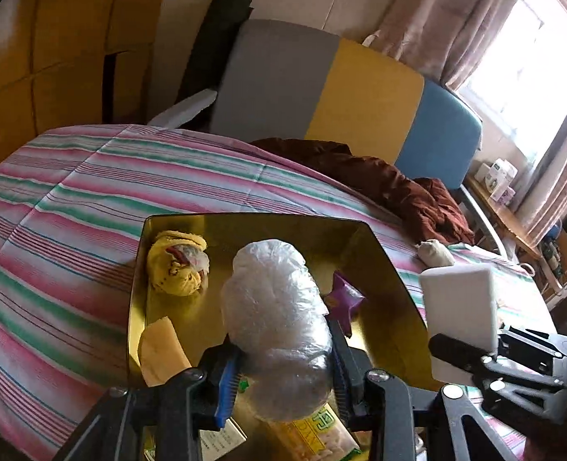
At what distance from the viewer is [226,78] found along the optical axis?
844 millimetres

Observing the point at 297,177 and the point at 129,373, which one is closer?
the point at 129,373

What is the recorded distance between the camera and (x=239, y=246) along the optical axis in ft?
1.020

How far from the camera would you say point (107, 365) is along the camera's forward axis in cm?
16.5

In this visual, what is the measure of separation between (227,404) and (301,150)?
26.10 inches

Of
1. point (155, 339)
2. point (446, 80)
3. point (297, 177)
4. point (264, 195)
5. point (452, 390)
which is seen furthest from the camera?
point (446, 80)

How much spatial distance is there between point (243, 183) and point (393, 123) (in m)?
0.765

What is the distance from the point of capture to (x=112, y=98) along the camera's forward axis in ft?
2.600

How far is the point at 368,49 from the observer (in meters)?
0.770

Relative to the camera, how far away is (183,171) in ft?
1.318

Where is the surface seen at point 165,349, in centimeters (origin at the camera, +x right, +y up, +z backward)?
(-7.8, -7.5, -14.0)

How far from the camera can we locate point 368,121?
88.5cm

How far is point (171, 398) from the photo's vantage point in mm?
58

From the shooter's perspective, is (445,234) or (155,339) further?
(445,234)

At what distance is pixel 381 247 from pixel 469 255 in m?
0.397

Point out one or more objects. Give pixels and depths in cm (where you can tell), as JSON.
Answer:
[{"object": "purple packet", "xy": [346, 296], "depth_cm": 25.8}, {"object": "yellow sponge", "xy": [160, 350], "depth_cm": 13.8}, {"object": "brown garment", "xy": [389, 185], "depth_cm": 47.7}, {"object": "white block", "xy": [459, 305], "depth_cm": 13.4}, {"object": "crumpled clear plastic bag", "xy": [278, 325]}, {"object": "snack packet", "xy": [314, 437], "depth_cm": 14.7}]

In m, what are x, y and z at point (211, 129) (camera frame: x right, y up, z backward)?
(-0.289, 0.416, -0.949)

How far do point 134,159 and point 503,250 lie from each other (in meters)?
1.151
